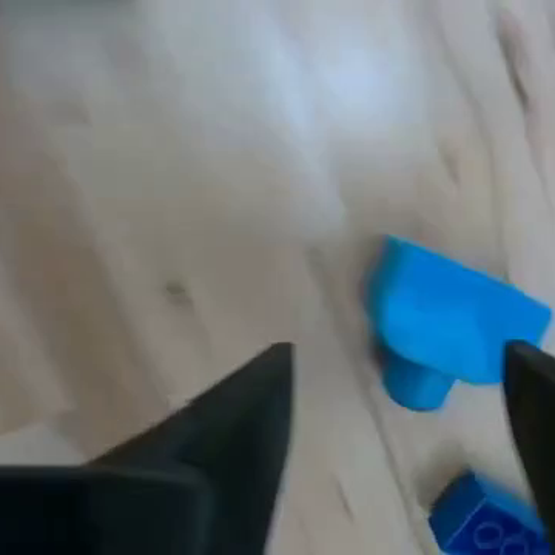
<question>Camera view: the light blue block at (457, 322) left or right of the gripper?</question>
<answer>right</answer>
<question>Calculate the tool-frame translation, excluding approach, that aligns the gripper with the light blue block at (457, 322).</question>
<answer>right: 30 millimetres and down: 24 millimetres</answer>
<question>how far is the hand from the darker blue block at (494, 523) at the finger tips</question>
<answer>144 millimetres</answer>
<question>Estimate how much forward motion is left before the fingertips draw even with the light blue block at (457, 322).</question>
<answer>72 millimetres</answer>
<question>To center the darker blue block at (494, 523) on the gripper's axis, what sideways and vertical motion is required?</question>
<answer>right: 52 millimetres and down: 117 millimetres</answer>
